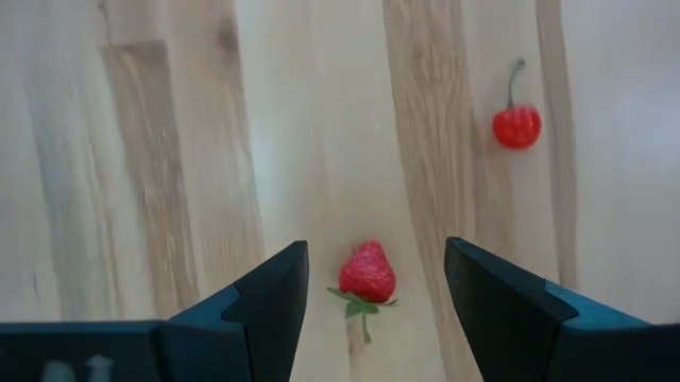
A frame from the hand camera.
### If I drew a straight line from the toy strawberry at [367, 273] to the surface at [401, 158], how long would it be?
Measured in 3D, the distance from the toy strawberry at [367, 273] to the surface at [401, 158] is 7.1 cm.

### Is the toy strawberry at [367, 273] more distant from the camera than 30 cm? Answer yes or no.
No.

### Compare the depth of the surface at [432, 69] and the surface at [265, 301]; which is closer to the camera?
Comparing the surface at [432, 69] and the surface at [265, 301], the smaller distance from the camera belongs to the surface at [265, 301].

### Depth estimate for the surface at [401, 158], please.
Seen from the camera, the surface at [401, 158] lies at a depth of 20.8 cm.

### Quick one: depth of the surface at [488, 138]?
As far as I can tell, the surface at [488, 138] is 20.7 cm from the camera.

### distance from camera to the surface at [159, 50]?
The z-distance from the camera to the surface at [159, 50] is 20.5 cm.

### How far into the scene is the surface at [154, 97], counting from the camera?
The image puts the surface at [154, 97] at a depth of 20.6 cm.

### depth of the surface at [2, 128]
The surface at [2, 128] appears at a camera distance of 20.7 cm.

